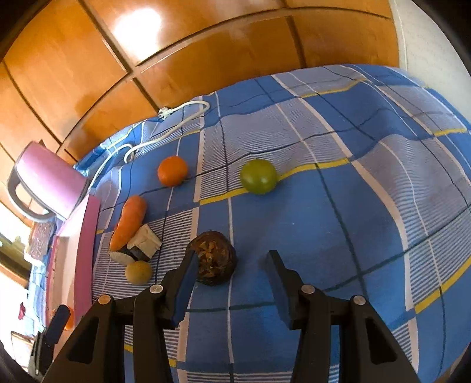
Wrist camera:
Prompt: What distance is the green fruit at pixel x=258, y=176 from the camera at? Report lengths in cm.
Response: 15.1

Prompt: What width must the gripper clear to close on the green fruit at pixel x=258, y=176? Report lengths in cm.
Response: 3.3

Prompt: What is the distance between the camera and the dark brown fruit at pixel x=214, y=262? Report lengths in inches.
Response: 4.9

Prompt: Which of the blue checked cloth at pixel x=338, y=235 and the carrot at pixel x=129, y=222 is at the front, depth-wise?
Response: blue checked cloth

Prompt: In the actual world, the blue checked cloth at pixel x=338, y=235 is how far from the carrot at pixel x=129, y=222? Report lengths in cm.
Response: 18.9

